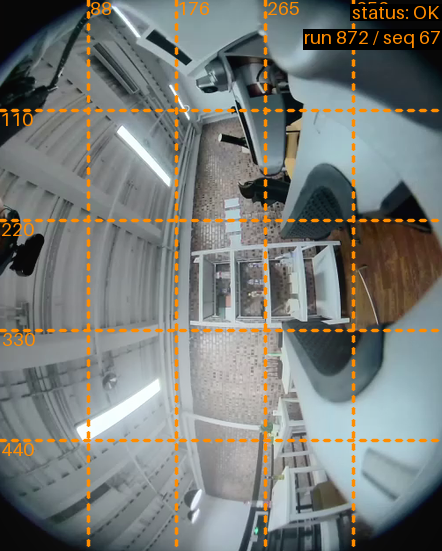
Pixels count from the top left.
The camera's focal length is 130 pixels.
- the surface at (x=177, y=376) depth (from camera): 221 cm
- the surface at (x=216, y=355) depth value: 211 cm
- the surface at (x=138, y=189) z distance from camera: 193 cm
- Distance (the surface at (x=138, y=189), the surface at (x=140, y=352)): 287 cm
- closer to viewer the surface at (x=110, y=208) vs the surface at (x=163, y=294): the surface at (x=110, y=208)
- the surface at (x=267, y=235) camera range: 221 cm
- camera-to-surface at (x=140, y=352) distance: 184 cm
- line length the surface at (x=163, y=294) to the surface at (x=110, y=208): 144 cm
